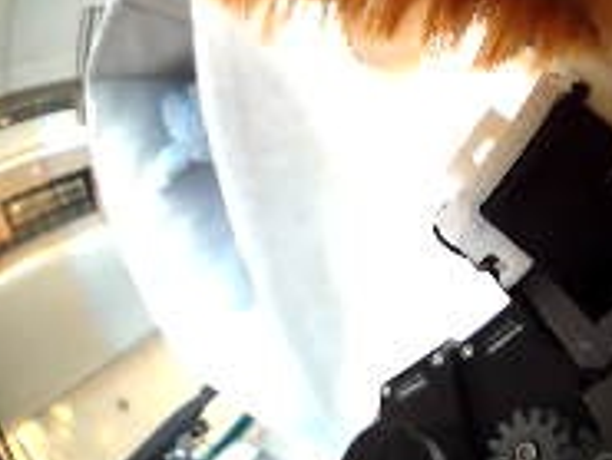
### Tell me whether the spot at pixel (233, 77) is closer to the camera than the spot at pixel (190, 302). Answer in JSON.
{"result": true}

### what is distance between the spot at pixel (210, 306) and the spot at pixel (233, 372)
Use cm. Answer in JSON.
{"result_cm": 8.7}

### Camera distance of the spot at pixel (266, 223) (cm)? Answer in JSON.
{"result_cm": 8.7}

### Is the camera closer to the spot at pixel (233, 372) than to the spot at pixel (210, 306)? Answer in JSON.
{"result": true}

